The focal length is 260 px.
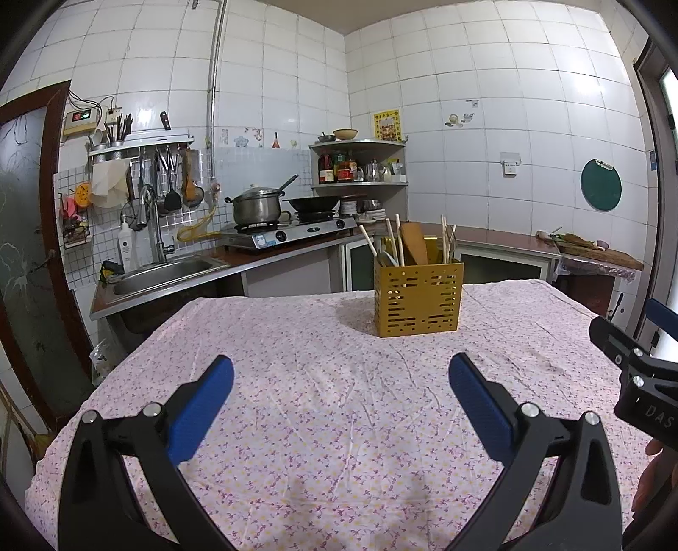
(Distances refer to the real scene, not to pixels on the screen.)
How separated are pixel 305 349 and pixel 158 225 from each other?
42.40 inches

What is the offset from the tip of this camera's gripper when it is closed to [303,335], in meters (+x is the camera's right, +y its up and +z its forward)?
(-0.064, -0.069, 0.328)

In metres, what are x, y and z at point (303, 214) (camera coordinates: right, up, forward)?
(-0.214, 0.378, 1.506)

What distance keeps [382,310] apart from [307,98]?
6.394 ft

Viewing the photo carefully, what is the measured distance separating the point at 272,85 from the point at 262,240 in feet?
4.116

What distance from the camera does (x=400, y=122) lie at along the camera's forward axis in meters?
1.797

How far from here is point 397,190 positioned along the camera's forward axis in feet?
6.601

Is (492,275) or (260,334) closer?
(260,334)

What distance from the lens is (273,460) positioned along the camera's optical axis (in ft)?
0.706

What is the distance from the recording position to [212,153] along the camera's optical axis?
1.233m

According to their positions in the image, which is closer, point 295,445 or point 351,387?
point 295,445

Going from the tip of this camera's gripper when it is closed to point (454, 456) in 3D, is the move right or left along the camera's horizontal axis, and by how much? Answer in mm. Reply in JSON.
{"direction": "right", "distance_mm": 120}

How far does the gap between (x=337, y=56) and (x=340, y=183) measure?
1394 millimetres

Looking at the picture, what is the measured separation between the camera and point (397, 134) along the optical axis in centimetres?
185.3

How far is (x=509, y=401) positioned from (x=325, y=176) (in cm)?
198.6

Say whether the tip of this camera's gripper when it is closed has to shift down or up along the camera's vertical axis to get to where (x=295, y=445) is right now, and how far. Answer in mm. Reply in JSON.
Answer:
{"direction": "down", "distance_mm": 146}

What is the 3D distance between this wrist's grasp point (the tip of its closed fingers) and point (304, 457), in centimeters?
17.9

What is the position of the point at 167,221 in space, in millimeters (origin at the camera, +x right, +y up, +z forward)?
(-895, 295, 1121)

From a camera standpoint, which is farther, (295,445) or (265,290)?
(265,290)

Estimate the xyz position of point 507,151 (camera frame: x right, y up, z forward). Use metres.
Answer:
(1.139, 0.861, 1.344)

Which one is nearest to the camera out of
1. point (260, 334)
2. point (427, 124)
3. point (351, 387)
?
point (351, 387)

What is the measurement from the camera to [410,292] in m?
0.428

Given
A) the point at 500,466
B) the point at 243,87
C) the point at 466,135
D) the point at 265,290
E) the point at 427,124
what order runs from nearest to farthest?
the point at 500,466, the point at 265,290, the point at 243,87, the point at 466,135, the point at 427,124

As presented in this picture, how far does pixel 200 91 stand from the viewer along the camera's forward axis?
3.563 ft

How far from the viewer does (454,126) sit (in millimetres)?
1537

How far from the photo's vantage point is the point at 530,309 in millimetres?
481

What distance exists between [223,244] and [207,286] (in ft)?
1.247
